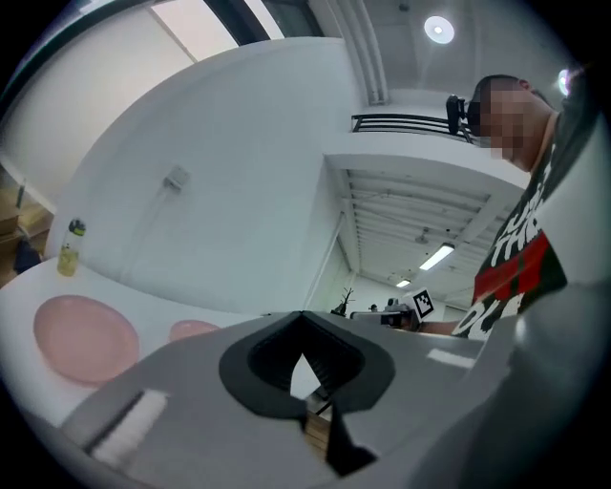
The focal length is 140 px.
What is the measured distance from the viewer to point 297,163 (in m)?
1.10

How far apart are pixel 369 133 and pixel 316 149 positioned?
2.186 feet

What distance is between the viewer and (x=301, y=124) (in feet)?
3.25

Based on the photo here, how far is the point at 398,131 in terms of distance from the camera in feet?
4.67

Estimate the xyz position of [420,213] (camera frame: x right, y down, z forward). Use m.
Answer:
(1.722, -0.422, 1.739)

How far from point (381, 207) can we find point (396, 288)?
3.96 metres

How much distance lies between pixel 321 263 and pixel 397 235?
5.529 feet

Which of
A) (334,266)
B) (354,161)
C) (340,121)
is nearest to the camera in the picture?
(354,161)

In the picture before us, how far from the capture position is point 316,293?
2.68m

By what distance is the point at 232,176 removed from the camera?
692 mm

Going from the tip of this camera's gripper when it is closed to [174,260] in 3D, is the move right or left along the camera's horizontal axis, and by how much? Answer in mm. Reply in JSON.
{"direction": "left", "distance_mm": 602}

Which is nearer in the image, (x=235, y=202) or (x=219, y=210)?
(x=219, y=210)

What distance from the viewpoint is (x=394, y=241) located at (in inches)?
106.72

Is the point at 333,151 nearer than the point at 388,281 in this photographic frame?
Yes

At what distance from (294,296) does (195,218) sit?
1355 millimetres

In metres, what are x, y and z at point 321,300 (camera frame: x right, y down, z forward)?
(0.428, 1.312, 3.111)

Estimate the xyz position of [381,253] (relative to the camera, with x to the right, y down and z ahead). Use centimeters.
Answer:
(205.5, 29.1, 346.9)

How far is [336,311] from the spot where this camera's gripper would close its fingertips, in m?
3.61

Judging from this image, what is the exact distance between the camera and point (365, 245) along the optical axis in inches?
138.86

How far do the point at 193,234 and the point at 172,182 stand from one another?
10.05 inches

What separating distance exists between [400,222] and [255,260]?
2340mm

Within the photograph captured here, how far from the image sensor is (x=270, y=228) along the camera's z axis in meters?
1.04

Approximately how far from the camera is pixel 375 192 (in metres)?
1.87

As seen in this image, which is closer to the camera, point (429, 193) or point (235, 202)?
point (235, 202)

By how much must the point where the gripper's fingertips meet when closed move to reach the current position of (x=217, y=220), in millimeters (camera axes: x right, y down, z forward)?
(-453, -170, 579)

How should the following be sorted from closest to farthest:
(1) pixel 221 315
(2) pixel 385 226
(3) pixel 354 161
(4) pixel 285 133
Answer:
(1) pixel 221 315 < (4) pixel 285 133 < (3) pixel 354 161 < (2) pixel 385 226

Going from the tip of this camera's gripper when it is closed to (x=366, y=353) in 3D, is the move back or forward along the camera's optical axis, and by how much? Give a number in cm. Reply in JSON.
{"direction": "back", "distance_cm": 5.8}
